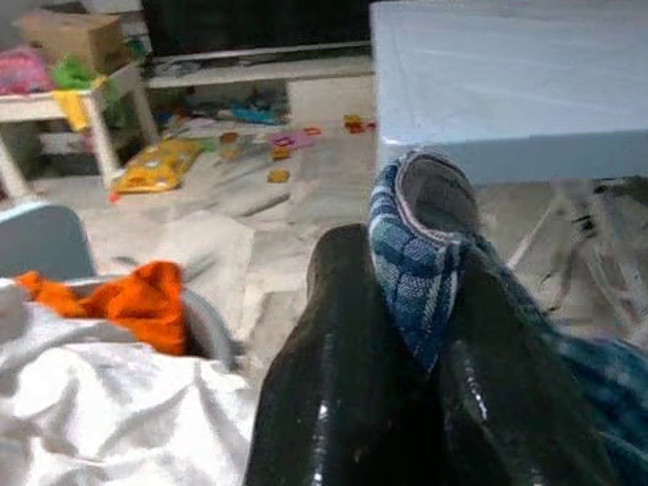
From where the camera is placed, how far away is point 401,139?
0.42 metres

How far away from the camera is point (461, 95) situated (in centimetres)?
50.8

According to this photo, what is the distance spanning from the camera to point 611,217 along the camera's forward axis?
2.649ft

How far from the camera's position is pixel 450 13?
35.45 inches

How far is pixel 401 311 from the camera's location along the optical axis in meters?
0.06

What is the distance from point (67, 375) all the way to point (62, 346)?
33 millimetres

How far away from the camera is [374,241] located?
67 mm

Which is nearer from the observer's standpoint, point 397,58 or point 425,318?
point 425,318

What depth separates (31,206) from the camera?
573 mm

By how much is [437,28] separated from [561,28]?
0.601 ft

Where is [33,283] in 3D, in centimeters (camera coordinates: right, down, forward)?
(-26.0, 3.6, 50.4)

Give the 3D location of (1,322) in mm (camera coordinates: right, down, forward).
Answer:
(-187, 46, 329)

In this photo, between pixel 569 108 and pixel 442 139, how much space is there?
132mm

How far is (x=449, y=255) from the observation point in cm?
6.1

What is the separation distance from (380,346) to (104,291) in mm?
494

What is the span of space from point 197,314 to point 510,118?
322 mm

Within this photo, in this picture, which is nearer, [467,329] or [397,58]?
[467,329]

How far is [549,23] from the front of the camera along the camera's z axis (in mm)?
786

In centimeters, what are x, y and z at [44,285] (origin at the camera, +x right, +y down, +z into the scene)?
(-25.4, 3.9, 51.1)
